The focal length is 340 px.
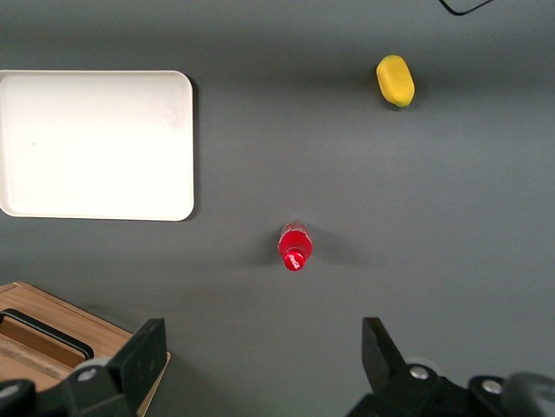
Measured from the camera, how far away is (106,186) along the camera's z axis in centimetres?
63.1

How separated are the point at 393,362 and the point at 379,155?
0.537 m

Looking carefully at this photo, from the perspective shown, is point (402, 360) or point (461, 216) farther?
point (461, 216)

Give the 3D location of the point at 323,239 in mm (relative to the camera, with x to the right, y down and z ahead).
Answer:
(77, 57, 626)

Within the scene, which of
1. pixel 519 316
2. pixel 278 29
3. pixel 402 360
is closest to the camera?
pixel 402 360

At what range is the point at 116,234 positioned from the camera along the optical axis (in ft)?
2.110

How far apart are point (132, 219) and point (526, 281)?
0.754 m

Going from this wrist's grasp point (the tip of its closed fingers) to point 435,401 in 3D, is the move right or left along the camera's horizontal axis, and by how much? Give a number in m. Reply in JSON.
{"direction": "right", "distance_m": 0.050}

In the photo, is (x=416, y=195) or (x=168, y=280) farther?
(x=168, y=280)

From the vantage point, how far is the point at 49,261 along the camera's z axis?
2.154 ft

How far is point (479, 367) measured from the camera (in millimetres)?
644

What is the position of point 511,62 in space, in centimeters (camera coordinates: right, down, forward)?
(39.7, -25.4, 57.3)

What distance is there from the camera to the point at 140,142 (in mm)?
618

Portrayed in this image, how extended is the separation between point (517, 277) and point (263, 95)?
1.896 ft

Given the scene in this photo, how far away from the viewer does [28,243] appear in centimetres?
65.4

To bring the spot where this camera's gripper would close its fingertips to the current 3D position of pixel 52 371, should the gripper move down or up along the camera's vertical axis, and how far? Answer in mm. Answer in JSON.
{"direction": "down", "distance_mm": 195}

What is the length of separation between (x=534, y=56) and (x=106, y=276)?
88.1 cm

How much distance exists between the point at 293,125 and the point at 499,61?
373mm

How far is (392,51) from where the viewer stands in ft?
1.901

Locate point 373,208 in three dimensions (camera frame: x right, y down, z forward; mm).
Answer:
(168, -1, 615)

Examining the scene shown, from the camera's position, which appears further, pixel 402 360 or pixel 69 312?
pixel 69 312

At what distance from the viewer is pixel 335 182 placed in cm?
61.2

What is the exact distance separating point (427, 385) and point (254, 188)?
545 mm

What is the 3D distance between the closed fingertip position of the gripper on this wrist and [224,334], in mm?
550

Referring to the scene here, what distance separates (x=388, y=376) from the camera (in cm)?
10.3

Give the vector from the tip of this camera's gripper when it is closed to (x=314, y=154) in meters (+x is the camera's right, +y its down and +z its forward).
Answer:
(0.069, -0.152, 0.453)

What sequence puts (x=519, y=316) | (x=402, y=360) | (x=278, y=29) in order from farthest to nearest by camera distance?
(x=519, y=316) > (x=278, y=29) > (x=402, y=360)
